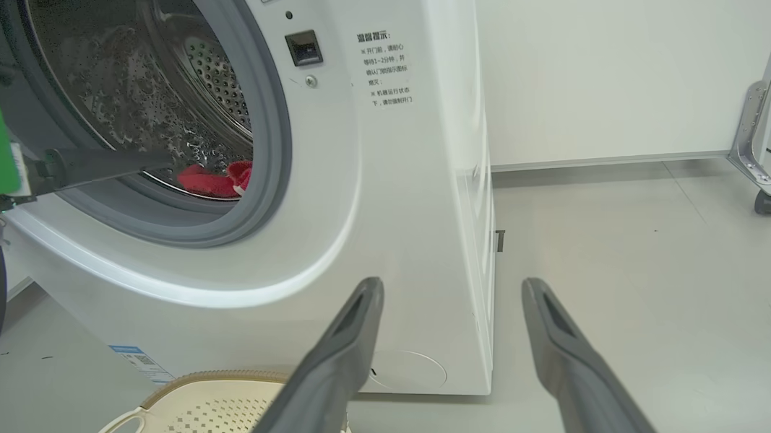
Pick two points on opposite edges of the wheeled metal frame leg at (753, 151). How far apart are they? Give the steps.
Real size: about 23.7 cm
Endpoints: (745, 102), (765, 213)
Size in pixels = sqrt((765 - 745)^2 + (213 - 102)^2) = 113 px
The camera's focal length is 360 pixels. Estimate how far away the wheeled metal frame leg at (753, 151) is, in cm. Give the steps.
Distance = focal length * real size / size in pixels = 360 * 23.7 / 113 = 75.5 cm
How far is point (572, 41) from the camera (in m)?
0.688
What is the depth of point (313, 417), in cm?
6.4
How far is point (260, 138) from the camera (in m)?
0.279
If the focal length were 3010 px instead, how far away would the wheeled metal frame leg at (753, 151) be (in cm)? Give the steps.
Distance = focal length * real size / size in pixels = 3010 * 23.7 / 113 = 631.3 cm
